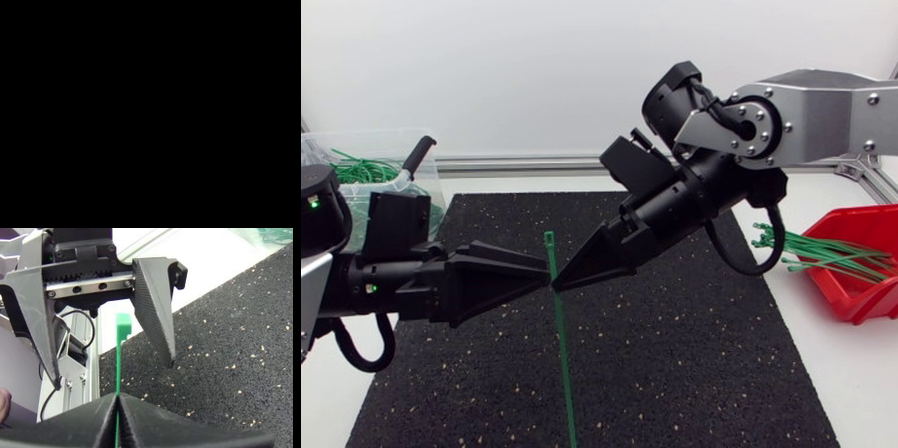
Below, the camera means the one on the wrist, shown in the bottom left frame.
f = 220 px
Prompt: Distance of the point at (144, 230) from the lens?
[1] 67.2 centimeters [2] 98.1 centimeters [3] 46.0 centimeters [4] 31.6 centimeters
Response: [1]

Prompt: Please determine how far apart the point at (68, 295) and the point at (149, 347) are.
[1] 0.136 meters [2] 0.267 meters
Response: [2]

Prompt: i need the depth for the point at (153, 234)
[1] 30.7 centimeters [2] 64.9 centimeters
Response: [2]

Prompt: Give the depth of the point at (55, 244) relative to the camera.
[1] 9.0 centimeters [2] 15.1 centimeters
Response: [2]

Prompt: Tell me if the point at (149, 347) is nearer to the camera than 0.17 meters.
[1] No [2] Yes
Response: [1]

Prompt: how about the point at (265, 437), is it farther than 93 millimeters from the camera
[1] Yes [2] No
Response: [2]

